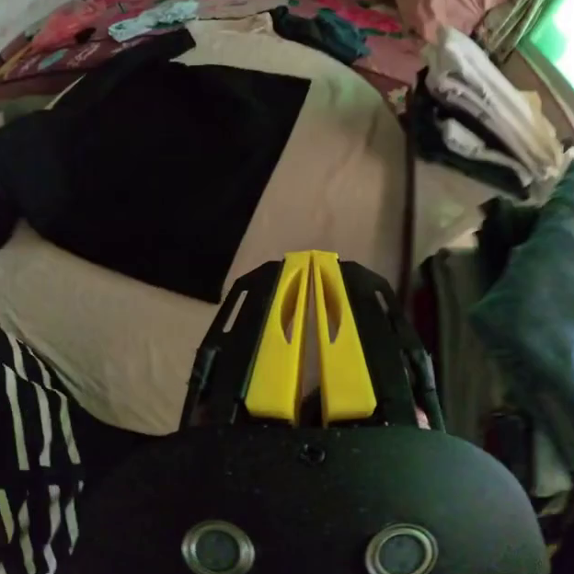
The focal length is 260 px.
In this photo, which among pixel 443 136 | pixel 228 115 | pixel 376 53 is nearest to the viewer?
pixel 443 136

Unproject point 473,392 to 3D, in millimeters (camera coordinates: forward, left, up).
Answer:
(295, -261, -159)

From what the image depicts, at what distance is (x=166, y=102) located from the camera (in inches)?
20.59

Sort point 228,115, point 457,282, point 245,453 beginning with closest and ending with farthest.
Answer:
point 245,453 < point 457,282 < point 228,115

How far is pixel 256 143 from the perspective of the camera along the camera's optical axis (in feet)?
1.673

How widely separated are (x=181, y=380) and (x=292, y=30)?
121.0cm

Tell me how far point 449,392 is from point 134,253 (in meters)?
0.564

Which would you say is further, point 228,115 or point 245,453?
point 228,115

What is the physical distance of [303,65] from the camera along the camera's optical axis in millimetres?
610

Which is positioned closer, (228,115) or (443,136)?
(443,136)

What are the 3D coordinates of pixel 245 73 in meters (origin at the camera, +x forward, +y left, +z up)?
(0.578, 0.135, 0.608)

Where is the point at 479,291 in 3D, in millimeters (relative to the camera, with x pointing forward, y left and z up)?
(264, -237, -11)

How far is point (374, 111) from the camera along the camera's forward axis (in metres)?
0.574

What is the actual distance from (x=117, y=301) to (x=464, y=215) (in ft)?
2.342

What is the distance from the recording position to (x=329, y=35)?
2.108 feet

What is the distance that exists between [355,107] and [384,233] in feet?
1.267

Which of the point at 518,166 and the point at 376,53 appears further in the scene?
the point at 376,53

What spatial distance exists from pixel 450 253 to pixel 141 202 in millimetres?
560

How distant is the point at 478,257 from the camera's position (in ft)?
0.894

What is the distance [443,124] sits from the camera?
0.402 m

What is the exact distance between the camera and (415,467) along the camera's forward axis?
4.3cm

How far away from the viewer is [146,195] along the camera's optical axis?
46.3 cm

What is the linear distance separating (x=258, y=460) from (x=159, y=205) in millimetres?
518
